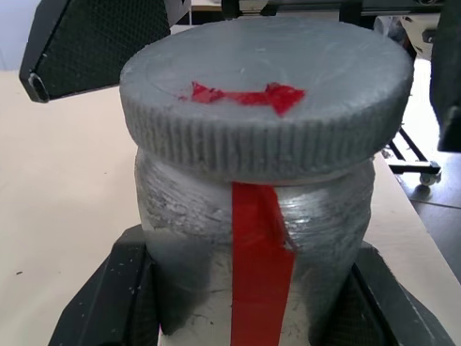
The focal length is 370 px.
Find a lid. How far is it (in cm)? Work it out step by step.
Pixel: (265, 95)
Endpoints: (121, 99), (407, 99)
Apparent size = 407 - 121 = 286 px
Real size: about 4.4 cm
Depth = focal length * real size / apparent size = 370 * 4.4 / 286 = 5.7 cm
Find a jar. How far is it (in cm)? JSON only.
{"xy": [250, 293], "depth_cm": 6.2}
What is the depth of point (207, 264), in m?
0.061
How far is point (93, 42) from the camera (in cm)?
7.6
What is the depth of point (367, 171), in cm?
6.1
